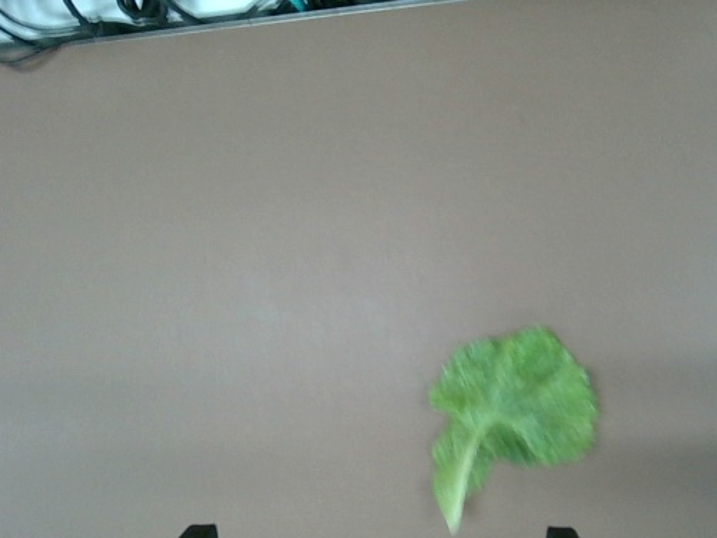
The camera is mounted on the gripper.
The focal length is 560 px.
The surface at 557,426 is 1.8 centimetres above the tabletop.
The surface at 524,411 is 1.9 centimetres above the tabletop.
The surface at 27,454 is 0.0 centimetres above the tabletop.
